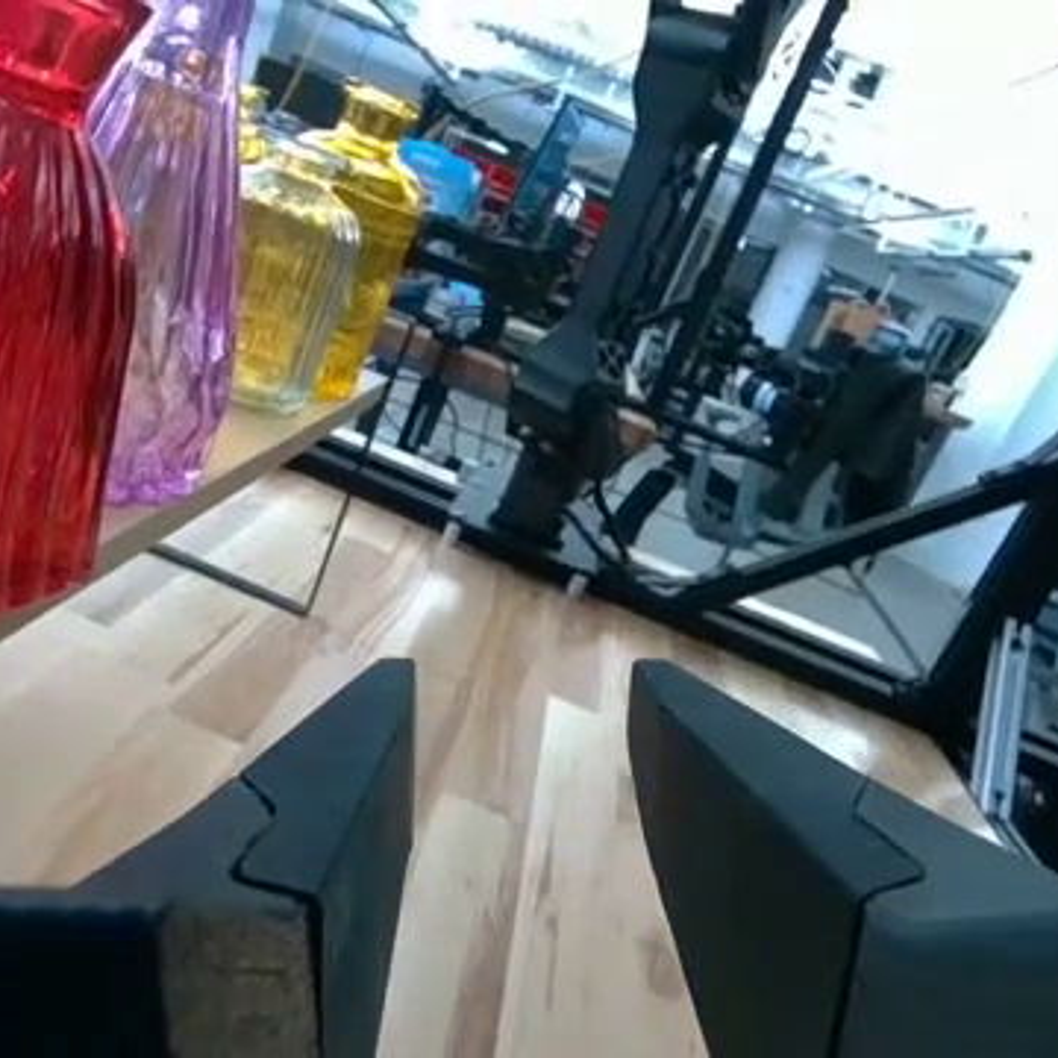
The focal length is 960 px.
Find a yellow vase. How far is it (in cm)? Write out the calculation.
Location: (380, 189)
Edges: (359, 86), (371, 341)
Size in the image = sqrt((371 - 359)**2 + (341 - 86)**2) = 255 px
Real size ~ 10.5 cm
Depth = focal length * real size / size in the image = 960 * 10.5 / 255 = 39.5 cm
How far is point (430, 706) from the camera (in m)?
0.509
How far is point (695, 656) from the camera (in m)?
0.724
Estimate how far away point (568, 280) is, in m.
1.815
